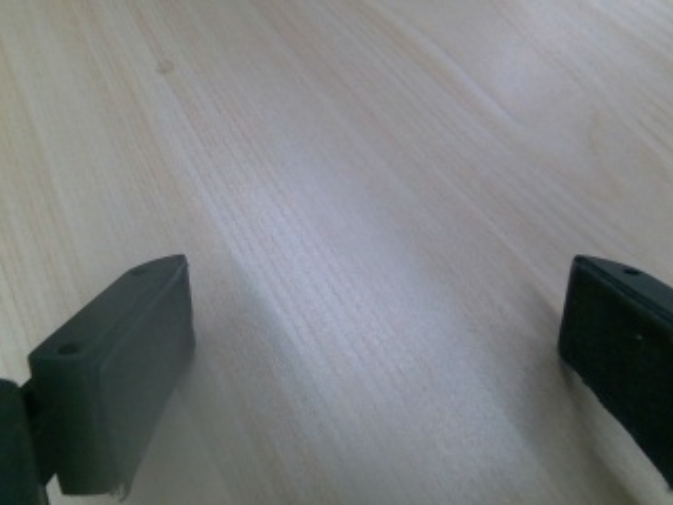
Determine whether point (301, 308) is located at a distance greater than 6.6 cm from the camera. Write 1 for yes and 0 for no.
1
what depth is point (272, 447) at
Use a full sentence.
The estimated depth of point (272, 447) from the camera is 9.2 cm.
Depth to point (303, 32), please. Use a full sentence.
The distance between the camera and point (303, 32) comes out to 15.5 cm.
Is it the case that point (278, 148) is closer to the camera than point (141, 348)? Write 1 for yes and 0 for no.
0
Work out whether point (358, 356) or point (257, 182) is the more distant one. Use a full sentence.
Of the pair point (358, 356) and point (257, 182), the one farther out is point (257, 182).
